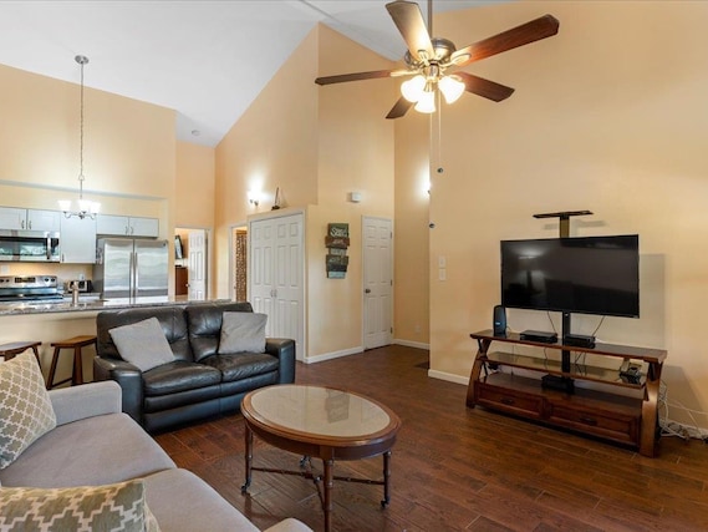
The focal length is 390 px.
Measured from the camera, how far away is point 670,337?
312 centimetres

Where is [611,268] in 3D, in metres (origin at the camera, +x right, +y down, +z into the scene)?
(2.04, 0.02, 3.10)

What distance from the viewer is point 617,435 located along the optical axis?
286cm

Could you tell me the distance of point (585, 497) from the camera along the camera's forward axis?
7.39ft

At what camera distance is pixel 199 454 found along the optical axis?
2.75 metres

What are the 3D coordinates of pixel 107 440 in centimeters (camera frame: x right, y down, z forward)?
(-121, 86, 190)

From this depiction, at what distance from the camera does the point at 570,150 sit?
3613mm

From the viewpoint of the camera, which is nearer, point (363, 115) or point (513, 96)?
point (513, 96)

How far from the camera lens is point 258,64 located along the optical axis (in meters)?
5.90

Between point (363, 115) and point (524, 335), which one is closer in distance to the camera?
point (524, 335)

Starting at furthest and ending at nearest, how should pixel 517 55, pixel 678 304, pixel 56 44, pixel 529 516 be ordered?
1. pixel 56 44
2. pixel 517 55
3. pixel 678 304
4. pixel 529 516

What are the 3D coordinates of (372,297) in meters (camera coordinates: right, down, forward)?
(0.30, 0.50, 6.23)

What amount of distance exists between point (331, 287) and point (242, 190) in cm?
284

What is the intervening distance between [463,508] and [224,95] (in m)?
6.63

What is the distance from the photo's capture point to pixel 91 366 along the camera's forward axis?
12.5ft

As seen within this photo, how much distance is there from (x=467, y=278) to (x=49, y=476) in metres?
3.75

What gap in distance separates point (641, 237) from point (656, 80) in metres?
1.27

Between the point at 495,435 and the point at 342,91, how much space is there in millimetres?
4798

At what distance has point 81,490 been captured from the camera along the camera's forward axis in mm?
841

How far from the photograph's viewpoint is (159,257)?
20.8ft

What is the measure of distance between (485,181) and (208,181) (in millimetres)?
5880

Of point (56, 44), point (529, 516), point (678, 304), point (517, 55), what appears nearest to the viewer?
point (529, 516)

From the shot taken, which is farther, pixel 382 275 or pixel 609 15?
pixel 382 275
